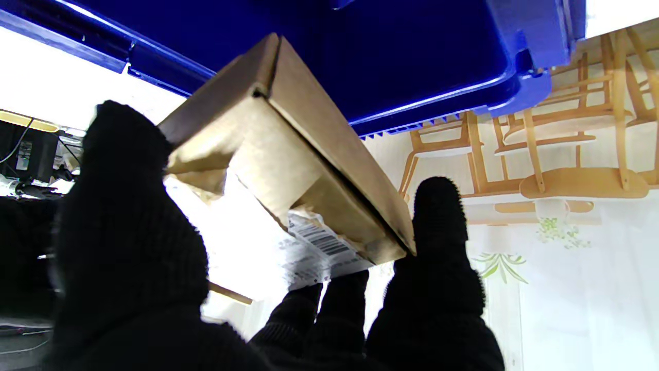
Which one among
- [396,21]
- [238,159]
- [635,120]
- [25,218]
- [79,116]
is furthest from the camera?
[79,116]

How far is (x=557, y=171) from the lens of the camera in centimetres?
51.3

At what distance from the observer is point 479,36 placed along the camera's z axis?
190 mm

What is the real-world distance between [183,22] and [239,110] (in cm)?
15.9

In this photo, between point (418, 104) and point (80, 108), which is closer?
point (418, 104)

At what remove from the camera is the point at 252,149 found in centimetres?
8.4

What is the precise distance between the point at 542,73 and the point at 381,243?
12.7cm

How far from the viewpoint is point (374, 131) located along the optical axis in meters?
0.246

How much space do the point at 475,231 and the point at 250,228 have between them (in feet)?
1.770

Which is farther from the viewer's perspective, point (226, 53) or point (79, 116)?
point (79, 116)

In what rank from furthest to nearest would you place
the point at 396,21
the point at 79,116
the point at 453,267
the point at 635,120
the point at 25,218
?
the point at 79,116, the point at 635,120, the point at 396,21, the point at 25,218, the point at 453,267

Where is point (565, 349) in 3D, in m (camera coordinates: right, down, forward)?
(0.362, 0.228, 0.414)

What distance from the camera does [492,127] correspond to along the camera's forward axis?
1.933ft

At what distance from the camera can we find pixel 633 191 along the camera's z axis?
1.483 ft

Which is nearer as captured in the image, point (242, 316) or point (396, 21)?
point (396, 21)

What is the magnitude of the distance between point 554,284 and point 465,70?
1.443ft

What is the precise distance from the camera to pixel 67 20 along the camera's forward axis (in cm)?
14.8

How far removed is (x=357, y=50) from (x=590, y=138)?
1.662ft

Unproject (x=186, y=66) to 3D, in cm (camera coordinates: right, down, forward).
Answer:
(-9.3, -8.8, 18.9)

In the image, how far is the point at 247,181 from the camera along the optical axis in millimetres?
93

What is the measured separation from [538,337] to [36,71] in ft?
2.992

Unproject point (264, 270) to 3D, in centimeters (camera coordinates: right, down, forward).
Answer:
(-2.8, 3.6, 13.6)

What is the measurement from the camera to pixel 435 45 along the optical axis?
8.38 inches
